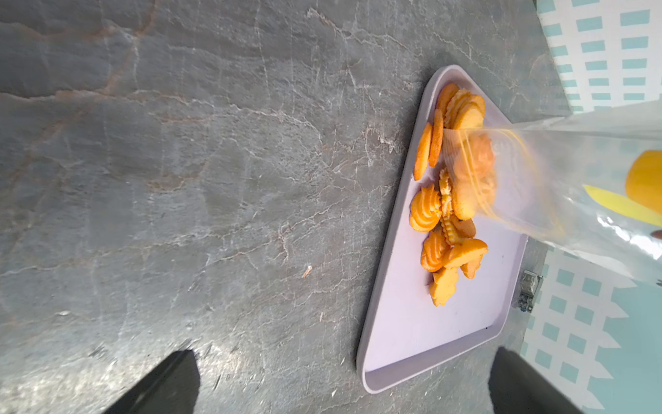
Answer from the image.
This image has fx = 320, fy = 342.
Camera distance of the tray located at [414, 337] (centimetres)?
Roughly 33.3 cm.

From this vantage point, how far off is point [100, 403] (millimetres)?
Its depth is about 144 mm.

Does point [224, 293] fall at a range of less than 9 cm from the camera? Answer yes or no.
no

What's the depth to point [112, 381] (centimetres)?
About 14.6 cm.

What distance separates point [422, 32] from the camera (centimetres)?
It's roughly 23.9 cm from the lens.

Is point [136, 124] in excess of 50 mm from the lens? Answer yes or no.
yes

